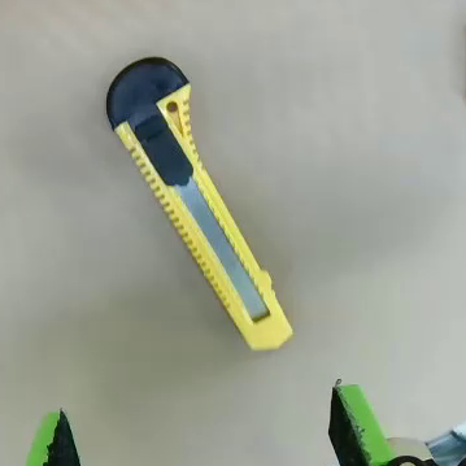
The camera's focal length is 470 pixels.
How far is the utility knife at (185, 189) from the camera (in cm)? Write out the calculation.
True size ≈ 14.3 cm
Endpoints: (132, 62), (252, 349)
Size in the image = √((252 − 132)² + (349 − 62)²) = 311 px
Distance = focal length × true size / size in the image = 470 × 14.3 / 311 = 21.6 cm
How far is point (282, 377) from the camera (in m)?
0.24
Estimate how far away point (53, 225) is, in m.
0.21
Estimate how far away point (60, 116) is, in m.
0.20
